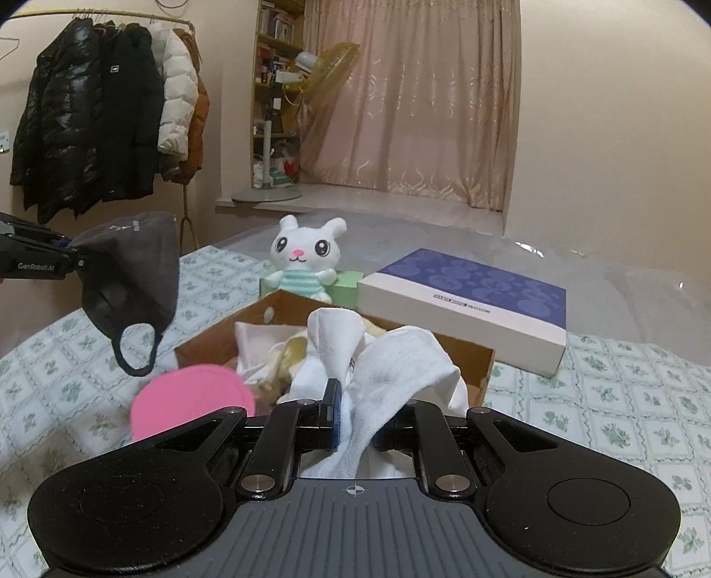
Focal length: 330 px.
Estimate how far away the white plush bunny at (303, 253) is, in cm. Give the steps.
Physical span ~ 12.1 cm
Endpoints: (271, 247), (338, 261)
Span in pixels = sqrt((338 - 271)**2 + (261 - 247)**2) = 68 px
Depth = focal length * physical span / span in pixels = 330 * 12.1 / 68 = 58.7 cm
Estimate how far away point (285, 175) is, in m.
2.027
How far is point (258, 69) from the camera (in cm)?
165.6
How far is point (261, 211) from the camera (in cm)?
159.0
